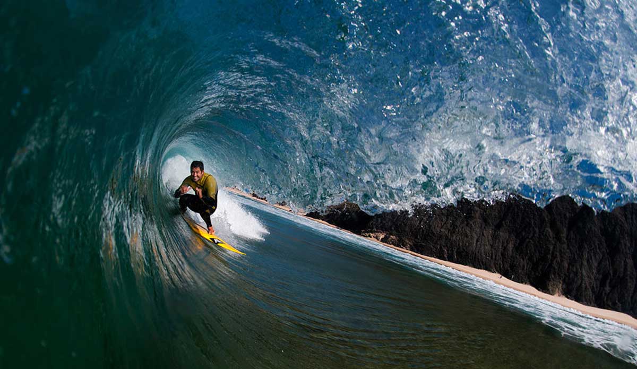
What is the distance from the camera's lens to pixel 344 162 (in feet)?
34.2

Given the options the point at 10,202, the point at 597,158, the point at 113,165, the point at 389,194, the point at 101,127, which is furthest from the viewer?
the point at 389,194

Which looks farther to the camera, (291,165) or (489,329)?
(291,165)

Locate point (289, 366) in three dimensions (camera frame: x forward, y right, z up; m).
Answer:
(3.41, -0.28, -1.74)

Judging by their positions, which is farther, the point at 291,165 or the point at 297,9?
the point at 291,165

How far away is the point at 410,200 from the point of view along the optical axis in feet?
39.9

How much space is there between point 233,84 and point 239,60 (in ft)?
4.15

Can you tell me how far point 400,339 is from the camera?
18.2ft

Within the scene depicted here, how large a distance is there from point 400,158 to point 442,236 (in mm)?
35699

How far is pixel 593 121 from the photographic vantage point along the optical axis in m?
7.88

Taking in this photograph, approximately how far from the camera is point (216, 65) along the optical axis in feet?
21.3

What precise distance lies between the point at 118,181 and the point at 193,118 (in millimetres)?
6199

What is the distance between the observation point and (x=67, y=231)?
2166 mm

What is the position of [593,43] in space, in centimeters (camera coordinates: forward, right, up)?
(676, 520, 266)

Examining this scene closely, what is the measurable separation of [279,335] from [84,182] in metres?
2.67

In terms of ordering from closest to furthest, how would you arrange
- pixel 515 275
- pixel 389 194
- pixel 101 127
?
pixel 101 127 < pixel 389 194 < pixel 515 275

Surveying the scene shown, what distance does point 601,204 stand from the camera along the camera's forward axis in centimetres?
1014

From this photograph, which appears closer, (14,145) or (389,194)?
(14,145)

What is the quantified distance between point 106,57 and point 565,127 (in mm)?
9267

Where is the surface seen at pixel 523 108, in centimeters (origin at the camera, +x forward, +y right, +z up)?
(796, 457, 169)

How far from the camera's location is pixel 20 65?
1592 millimetres

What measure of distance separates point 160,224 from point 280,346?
3604 millimetres

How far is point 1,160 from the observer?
4.90 ft
